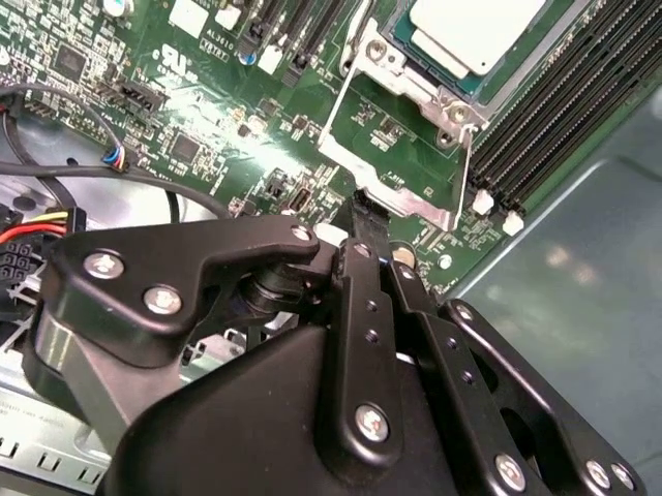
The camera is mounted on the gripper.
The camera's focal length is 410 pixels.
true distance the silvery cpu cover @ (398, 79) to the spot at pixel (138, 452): 0.166 m
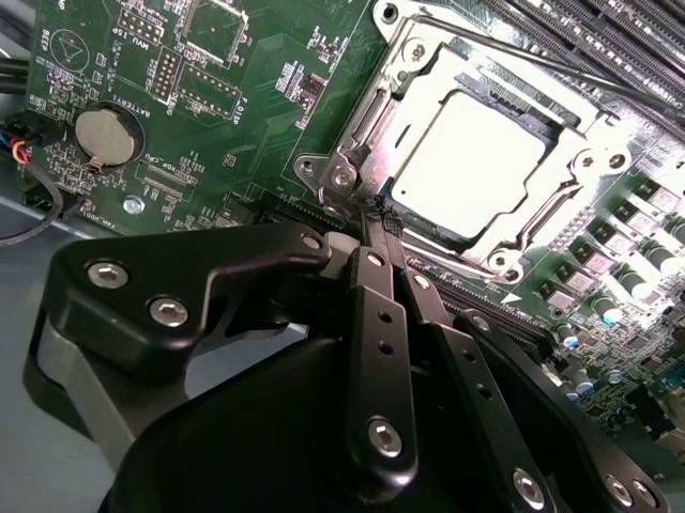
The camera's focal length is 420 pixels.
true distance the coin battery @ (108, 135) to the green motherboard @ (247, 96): 0.050 m
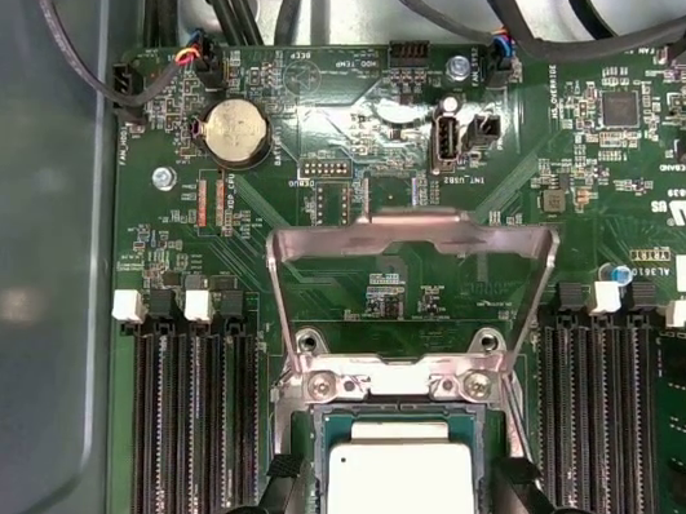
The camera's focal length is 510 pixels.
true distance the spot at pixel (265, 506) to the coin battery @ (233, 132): 0.106 m
